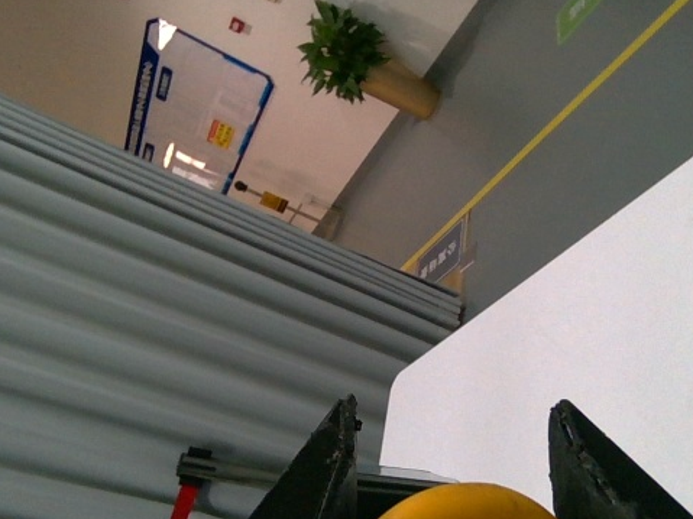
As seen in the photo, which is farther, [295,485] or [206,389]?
[206,389]

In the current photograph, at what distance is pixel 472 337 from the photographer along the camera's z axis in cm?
69.3

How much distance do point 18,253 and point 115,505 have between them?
764mm

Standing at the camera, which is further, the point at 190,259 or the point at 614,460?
the point at 190,259

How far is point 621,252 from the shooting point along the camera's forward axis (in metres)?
0.499

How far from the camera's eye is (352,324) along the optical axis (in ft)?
6.712

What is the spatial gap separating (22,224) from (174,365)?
596 mm

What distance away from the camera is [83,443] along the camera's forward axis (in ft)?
5.160

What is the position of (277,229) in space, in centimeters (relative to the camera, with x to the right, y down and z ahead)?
(-25.0, -10.9, 214.8)

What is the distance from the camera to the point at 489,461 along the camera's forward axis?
56.0 cm

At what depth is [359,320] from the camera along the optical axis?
2.069 m

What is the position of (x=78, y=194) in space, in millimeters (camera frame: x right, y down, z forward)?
(-831, -201, 1870)

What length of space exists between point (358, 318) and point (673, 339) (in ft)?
5.529

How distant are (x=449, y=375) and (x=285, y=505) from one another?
2.188 feet

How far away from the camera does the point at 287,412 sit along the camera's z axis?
1816 millimetres

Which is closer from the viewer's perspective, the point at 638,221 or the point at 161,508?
the point at 638,221

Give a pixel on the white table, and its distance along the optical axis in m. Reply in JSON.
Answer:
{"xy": [679, 314], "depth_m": 0.408}

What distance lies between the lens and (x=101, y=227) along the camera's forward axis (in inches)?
72.27

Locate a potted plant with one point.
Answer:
[360,59]
